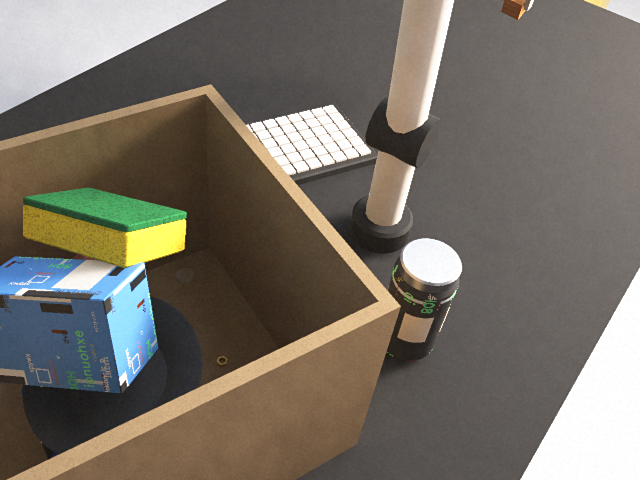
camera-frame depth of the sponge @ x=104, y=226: 51.0 cm
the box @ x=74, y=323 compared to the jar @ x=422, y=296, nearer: the box
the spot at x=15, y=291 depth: 48.3 cm
